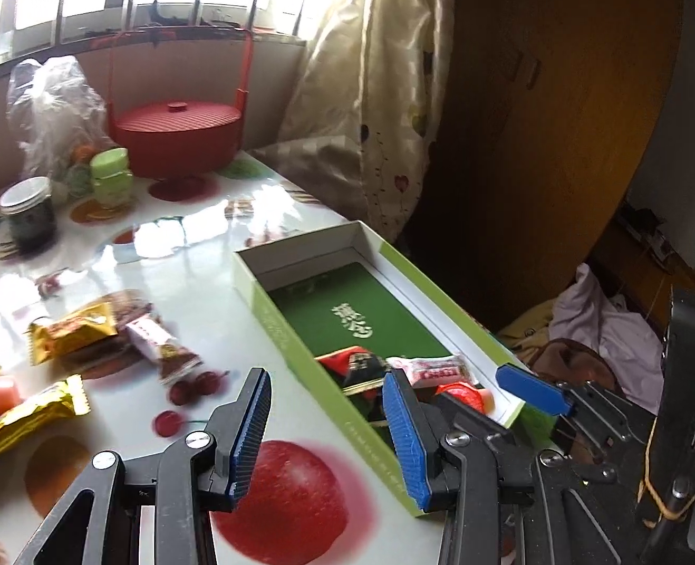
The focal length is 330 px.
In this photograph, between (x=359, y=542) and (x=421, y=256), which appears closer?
(x=359, y=542)

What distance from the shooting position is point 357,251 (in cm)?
35.8

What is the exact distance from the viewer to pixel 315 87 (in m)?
0.680

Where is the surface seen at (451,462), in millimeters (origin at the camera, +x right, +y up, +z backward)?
(28, -46, -71)

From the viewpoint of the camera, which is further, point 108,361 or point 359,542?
point 108,361

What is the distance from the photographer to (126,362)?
193mm

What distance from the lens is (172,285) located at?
259mm

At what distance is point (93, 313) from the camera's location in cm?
19.5

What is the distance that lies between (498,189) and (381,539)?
3.035ft

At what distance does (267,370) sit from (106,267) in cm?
19.3

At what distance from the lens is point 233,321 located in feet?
0.823

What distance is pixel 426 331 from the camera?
0.296 metres

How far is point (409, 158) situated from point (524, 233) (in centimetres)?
43.7

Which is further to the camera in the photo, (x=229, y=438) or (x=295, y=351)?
(x=295, y=351)

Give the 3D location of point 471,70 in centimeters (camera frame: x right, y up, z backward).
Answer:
(34.0, 56.5, -68.5)

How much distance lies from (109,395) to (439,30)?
80.8 cm

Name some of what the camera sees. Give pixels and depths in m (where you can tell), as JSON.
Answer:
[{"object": "brown pack", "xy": [158, 344], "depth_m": 0.192}, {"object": "green-capped jar", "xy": [110, 178], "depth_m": 0.296}, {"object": "glossy table", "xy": [200, 278], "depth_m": 0.274}, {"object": "red lidded basket", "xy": [176, 133], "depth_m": 0.360}, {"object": "dark jar", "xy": [28, 216]}, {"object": "brown wooden cupboard", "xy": [563, 115], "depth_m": 0.647}]

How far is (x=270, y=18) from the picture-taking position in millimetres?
575
